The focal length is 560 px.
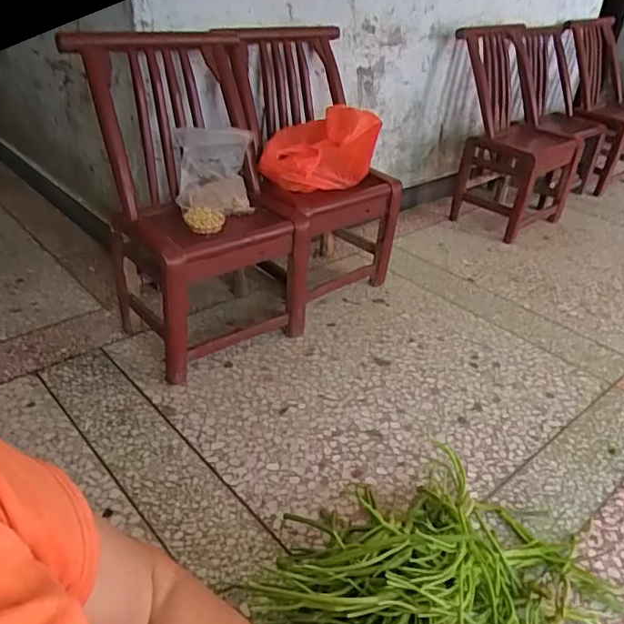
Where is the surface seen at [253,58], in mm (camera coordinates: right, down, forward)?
(-134, -577, 1278)

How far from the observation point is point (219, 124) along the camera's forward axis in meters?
1.309

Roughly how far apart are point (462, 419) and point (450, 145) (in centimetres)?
161.6

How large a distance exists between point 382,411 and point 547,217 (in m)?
1.565

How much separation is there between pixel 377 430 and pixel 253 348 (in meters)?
0.385

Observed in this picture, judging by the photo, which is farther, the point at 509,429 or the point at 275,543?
the point at 509,429

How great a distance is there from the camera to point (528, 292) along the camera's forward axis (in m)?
1.796

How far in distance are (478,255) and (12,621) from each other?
194.2cm

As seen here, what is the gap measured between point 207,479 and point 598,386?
3.161 ft

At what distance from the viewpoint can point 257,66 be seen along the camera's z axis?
51.15 inches

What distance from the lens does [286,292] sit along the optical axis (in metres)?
1.381

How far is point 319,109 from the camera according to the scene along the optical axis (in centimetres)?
149.2

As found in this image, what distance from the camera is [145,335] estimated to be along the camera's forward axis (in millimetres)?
1377

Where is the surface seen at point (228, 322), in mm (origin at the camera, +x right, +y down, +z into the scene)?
(-218, 28, 1467)

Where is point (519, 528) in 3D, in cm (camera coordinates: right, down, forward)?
(36.9, 38.5, 99.3)

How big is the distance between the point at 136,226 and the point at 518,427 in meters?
0.921

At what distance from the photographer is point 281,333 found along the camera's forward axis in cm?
142.2

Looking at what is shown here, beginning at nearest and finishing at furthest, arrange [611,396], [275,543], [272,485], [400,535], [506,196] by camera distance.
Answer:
[400,535]
[275,543]
[272,485]
[611,396]
[506,196]

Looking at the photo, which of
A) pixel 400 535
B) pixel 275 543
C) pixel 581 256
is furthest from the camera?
pixel 581 256

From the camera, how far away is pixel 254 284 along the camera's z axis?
1.520m

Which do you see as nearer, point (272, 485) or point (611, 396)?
point (272, 485)

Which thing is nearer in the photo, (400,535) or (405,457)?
(400,535)

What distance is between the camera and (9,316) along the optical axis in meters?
1.417
